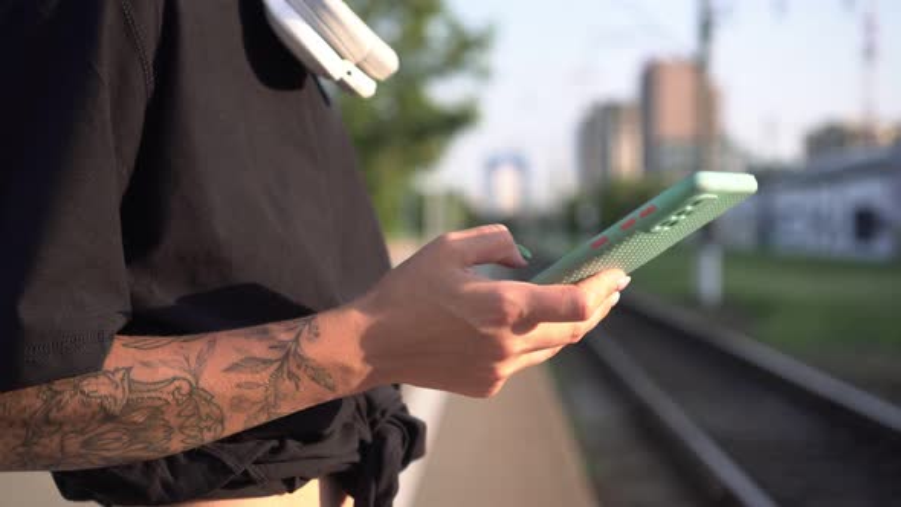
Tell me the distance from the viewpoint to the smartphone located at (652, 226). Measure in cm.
I'd estimate 69.0 centimetres.
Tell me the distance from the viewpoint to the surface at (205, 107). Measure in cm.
I'd estimate 76.3 centimetres.
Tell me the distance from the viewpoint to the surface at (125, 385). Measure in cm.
I'd estimate 71.2 centimetres.
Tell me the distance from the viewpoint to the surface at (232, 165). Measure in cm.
I'd estimate 77.5 centimetres.
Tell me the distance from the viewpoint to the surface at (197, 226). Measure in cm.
I'd estimate 74.8 centimetres.
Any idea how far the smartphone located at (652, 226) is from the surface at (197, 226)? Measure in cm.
I'd say 24.0 centimetres.
